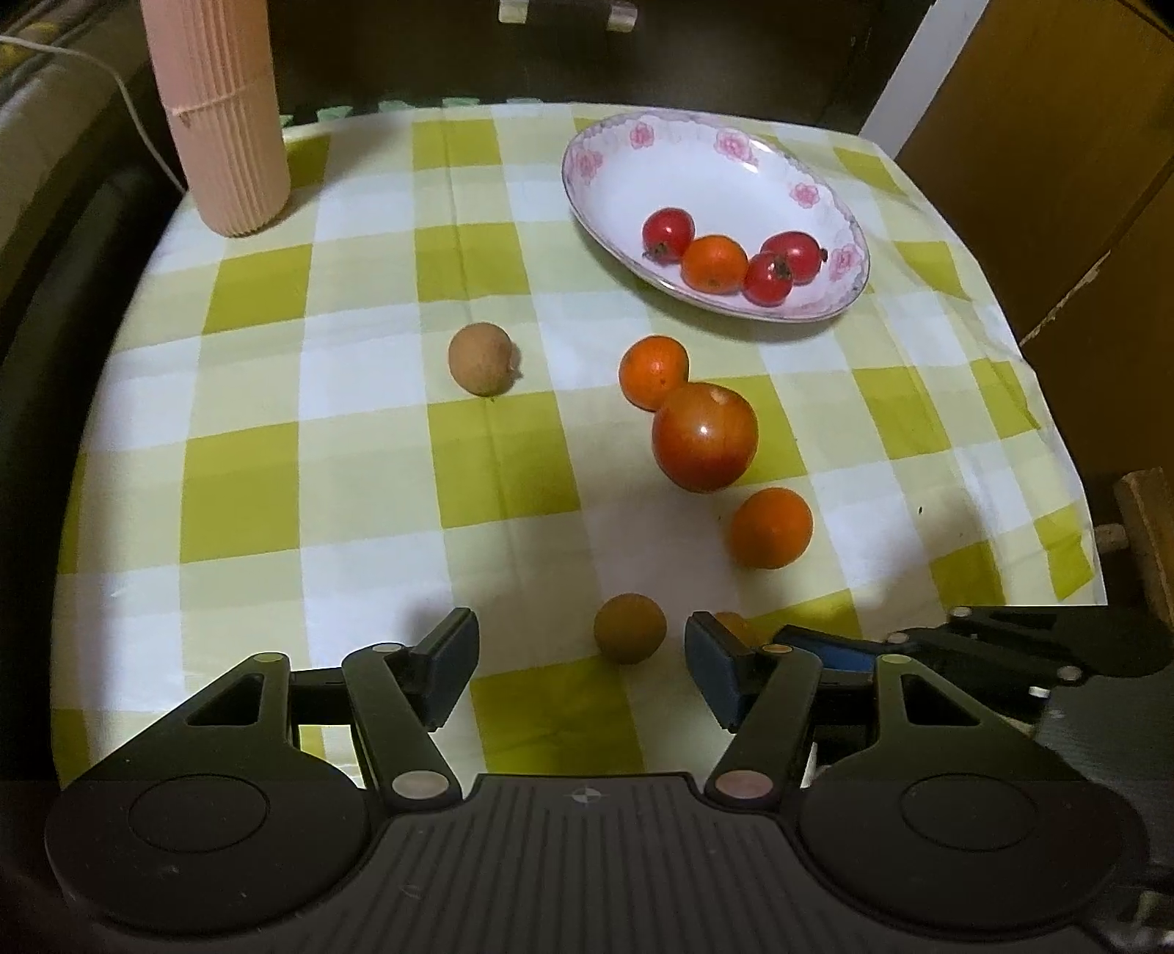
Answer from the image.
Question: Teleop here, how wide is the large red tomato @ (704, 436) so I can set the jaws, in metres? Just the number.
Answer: 0.043

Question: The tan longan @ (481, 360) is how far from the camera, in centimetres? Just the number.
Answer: 21.2

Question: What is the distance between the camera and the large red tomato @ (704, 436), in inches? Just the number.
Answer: 8.0

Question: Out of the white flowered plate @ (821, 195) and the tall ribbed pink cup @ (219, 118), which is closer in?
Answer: tall ribbed pink cup

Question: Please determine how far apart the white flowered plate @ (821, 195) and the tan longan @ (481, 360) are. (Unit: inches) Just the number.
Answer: 9.9

